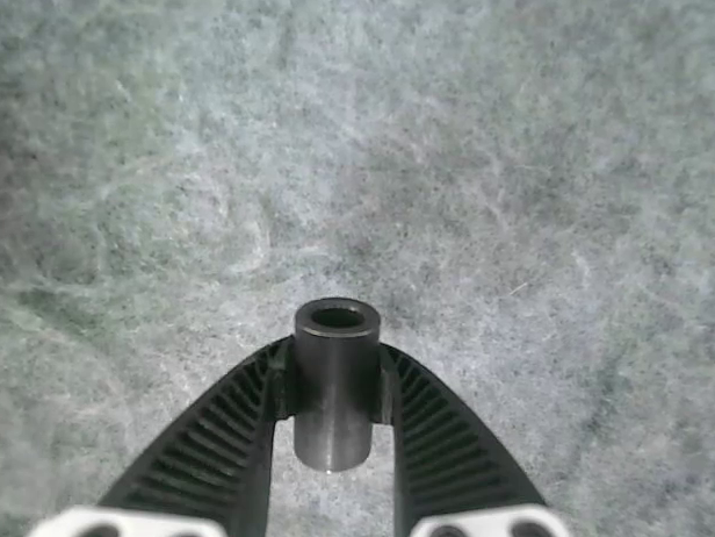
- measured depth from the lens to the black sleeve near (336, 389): 4.5 inches
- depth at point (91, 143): 5.8 inches
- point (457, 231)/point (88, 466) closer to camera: Point (457, 231)
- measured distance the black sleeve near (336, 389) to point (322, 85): 3.1 inches
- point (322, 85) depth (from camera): 5.5 inches
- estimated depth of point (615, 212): 5.5 inches
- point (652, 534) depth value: 6.1 inches
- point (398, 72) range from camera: 5.4 inches
